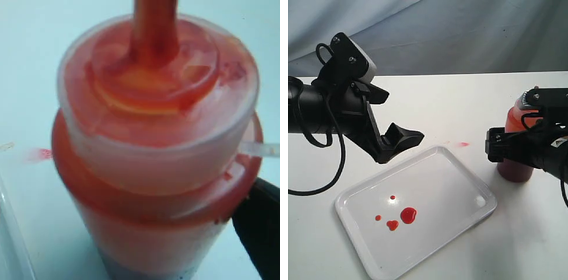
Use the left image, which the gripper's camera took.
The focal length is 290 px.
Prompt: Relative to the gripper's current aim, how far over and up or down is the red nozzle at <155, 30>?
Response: 0.009m right; 0.072m up.

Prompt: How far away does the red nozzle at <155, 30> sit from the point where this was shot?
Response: Approx. 0.069m.

